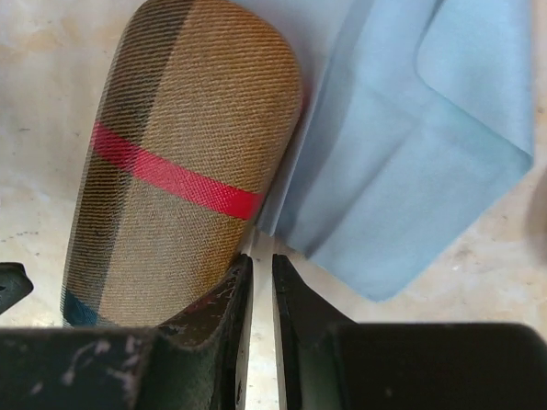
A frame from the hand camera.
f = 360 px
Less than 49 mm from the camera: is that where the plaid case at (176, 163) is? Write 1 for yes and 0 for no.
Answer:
0
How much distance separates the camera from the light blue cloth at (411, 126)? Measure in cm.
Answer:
Roughly 12.7 cm.
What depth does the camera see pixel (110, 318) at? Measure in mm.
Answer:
Roughly 132 mm.
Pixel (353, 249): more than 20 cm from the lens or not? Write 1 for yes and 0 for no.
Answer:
0
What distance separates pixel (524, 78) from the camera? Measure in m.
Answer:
Roughly 0.111 m.
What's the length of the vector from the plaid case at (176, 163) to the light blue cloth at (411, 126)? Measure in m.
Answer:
Roughly 0.082 m.
